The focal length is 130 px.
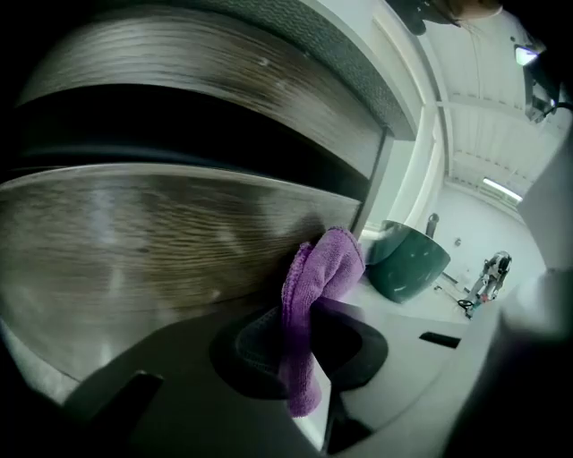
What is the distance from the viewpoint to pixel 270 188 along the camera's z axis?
6.2cm

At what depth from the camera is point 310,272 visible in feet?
0.290

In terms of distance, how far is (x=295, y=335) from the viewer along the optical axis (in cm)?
8.0

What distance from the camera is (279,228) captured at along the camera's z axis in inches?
2.93

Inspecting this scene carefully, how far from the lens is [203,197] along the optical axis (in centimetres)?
4.7

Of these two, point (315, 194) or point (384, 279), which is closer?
point (315, 194)

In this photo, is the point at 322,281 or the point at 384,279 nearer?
the point at 322,281

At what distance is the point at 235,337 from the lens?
0.167 ft

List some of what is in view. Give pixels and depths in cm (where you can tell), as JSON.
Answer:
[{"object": "sink cabinet", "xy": [162, 233]}, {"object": "cloth", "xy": [306, 284], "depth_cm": 8.5}]

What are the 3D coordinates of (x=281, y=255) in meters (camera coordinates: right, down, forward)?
(-0.006, 0.017, 0.084)

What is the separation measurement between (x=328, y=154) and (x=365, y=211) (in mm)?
71

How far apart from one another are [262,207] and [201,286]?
0.053 meters

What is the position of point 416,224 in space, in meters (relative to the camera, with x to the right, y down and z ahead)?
(2.529, -0.085, 2.143)

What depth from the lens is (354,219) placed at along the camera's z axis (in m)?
0.119

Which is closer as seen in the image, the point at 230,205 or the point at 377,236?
the point at 230,205

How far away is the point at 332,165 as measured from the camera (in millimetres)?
91

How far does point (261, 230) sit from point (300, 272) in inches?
1.64

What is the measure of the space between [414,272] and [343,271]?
1.327 m
